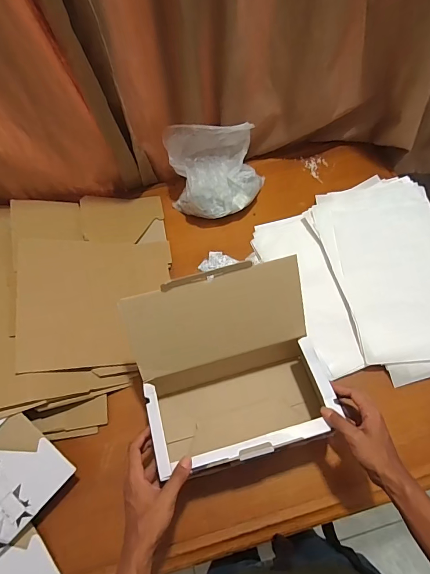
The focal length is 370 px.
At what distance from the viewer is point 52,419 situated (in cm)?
67.1

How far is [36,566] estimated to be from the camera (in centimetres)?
60.6

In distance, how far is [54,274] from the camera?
0.736 meters

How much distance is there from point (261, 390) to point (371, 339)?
239mm

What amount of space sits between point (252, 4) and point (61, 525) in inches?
36.81

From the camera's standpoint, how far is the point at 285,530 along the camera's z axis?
2.047 feet

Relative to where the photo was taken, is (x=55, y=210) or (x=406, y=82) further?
(x=55, y=210)

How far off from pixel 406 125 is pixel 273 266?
508 millimetres

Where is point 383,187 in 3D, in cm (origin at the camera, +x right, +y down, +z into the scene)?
(39.3, -23.2, 85.4)

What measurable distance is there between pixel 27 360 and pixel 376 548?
1.187 m

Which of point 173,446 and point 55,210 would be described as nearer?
point 173,446

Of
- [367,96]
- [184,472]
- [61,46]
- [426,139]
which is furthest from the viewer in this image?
[426,139]

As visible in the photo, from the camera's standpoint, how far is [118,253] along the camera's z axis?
0.807 meters

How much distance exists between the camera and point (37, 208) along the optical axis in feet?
2.620

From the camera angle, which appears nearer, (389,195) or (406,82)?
(406,82)

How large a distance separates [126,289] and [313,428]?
0.454m

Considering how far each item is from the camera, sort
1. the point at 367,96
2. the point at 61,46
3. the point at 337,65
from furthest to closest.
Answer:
the point at 367,96, the point at 337,65, the point at 61,46

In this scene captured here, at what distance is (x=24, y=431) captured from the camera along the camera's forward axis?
0.619 metres

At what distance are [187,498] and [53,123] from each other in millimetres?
711

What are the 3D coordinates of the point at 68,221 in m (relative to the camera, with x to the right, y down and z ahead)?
(-0.327, -0.145, 0.810)

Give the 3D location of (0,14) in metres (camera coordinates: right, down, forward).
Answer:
(-0.289, -0.368, 0.487)

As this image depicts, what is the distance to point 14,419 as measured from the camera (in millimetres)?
627

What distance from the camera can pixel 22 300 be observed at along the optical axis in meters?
0.692
